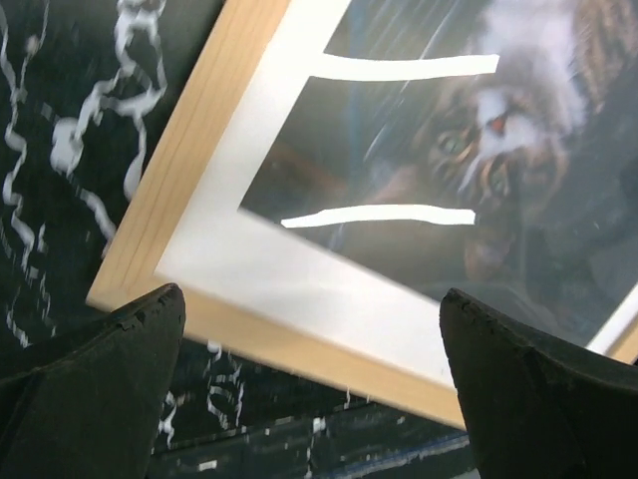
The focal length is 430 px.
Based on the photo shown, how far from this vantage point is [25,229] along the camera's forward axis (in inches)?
7.21

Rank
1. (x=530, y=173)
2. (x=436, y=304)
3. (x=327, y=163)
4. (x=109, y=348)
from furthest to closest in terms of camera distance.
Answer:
(x=436, y=304), (x=530, y=173), (x=327, y=163), (x=109, y=348)

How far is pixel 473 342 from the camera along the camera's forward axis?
11.9 cm

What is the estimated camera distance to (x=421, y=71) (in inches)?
8.30

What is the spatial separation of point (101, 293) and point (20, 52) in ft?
0.352

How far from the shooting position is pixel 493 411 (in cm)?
10.5

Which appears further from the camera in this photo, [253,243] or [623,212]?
[623,212]

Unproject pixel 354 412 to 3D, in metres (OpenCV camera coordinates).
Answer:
(0.026, 0.127, 0.313)

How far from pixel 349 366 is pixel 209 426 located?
9.6 centimetres

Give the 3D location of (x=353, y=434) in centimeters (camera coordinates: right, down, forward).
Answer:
(2.6, 14.8, 32.4)

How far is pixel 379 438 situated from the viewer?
338mm

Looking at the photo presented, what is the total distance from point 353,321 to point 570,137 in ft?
0.568

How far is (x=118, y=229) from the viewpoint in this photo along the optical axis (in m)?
0.198

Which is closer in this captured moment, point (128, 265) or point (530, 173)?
point (128, 265)

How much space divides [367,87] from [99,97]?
0.385 ft

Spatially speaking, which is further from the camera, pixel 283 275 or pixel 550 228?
pixel 550 228

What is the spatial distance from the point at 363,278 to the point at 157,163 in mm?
130

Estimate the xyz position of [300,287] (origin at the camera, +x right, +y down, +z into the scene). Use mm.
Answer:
(-10, 27, 244)

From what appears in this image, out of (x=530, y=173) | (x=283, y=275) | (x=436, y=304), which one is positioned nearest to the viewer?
(x=283, y=275)

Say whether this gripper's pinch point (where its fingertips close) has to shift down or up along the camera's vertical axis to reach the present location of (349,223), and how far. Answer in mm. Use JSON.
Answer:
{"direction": "up", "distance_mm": 28}

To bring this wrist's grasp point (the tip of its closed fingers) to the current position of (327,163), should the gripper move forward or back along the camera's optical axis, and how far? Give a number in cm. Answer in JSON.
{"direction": "forward", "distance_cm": 6.6}

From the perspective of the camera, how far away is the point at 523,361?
0.089 m

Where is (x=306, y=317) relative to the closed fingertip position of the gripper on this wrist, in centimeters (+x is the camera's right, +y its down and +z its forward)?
(-0.5, 2.7, 10.6)

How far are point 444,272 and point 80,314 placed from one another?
0.206 m

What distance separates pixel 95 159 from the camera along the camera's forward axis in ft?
0.599

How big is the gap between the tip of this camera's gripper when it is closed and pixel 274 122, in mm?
91

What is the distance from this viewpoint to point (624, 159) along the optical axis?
281mm
